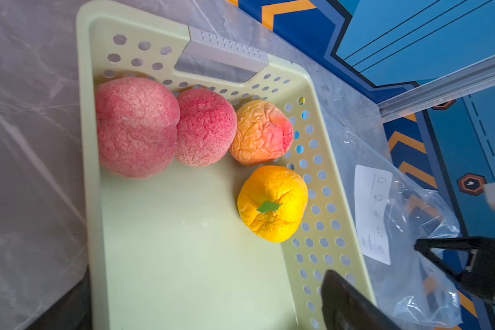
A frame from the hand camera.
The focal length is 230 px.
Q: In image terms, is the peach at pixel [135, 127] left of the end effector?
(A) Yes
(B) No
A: A
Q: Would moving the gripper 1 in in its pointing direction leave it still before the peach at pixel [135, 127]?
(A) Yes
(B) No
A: A
